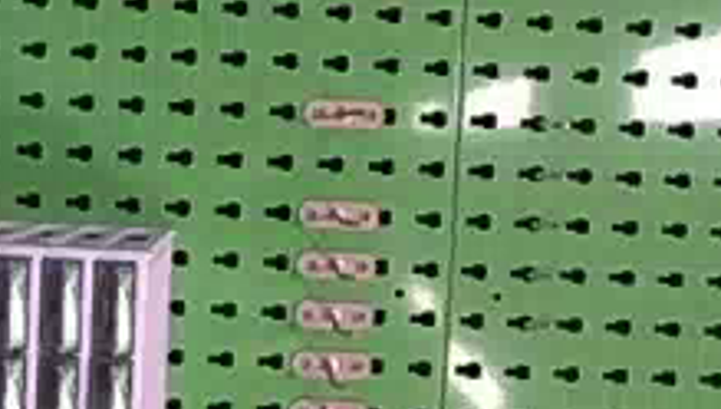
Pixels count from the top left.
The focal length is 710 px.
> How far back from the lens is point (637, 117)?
about 74.2 centimetres
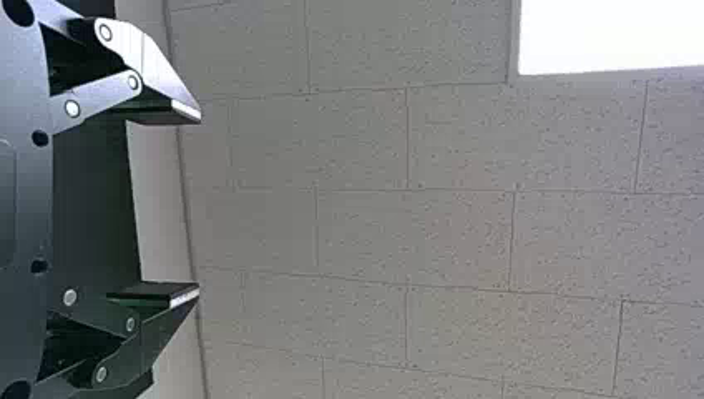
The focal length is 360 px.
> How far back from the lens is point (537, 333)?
about 104.9 centimetres
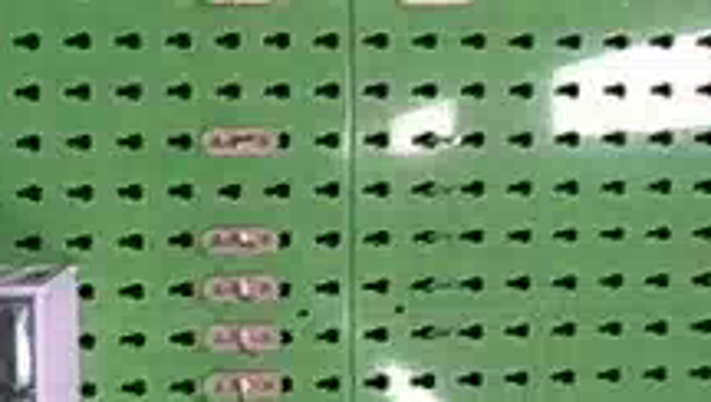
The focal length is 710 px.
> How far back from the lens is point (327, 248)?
about 72.5 centimetres
